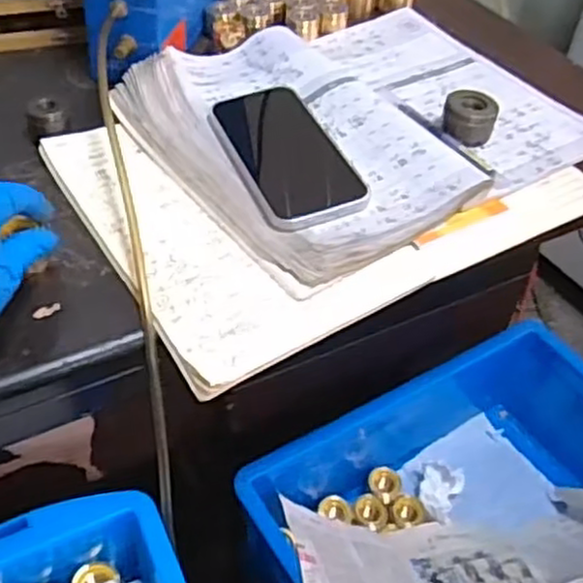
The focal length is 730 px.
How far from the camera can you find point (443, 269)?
19.41 inches

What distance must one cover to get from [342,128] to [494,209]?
0.425 ft

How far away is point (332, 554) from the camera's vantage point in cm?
58.7

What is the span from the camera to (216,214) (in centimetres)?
50.0

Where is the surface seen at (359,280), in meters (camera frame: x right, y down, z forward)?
(0.043, -0.008, 0.469)

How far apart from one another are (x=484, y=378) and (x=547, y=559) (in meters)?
0.176

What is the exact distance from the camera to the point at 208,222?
49.4 cm

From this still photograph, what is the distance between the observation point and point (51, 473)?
611 mm

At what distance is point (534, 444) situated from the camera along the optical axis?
765 millimetres

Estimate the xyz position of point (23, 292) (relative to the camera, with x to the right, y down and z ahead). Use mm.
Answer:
(-163, 0, 441)

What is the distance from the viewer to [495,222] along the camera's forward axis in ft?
1.676

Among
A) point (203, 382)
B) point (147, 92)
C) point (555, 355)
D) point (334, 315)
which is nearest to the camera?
point (203, 382)

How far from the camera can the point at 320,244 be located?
467 mm

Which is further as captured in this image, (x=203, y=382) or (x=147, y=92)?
(x=147, y=92)

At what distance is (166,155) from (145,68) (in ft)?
0.286

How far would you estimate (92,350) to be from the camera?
0.426 metres

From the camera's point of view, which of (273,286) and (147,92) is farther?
(147,92)

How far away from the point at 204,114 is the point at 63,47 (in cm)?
18.0

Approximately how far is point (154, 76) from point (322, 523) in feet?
1.278

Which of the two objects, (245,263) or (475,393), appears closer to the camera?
(245,263)

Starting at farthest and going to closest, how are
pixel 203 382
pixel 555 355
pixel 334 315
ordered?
pixel 555 355 → pixel 334 315 → pixel 203 382

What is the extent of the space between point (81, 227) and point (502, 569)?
1.463ft

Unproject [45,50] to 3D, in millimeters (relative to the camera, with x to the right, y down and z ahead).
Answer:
(-223, -218, 638)
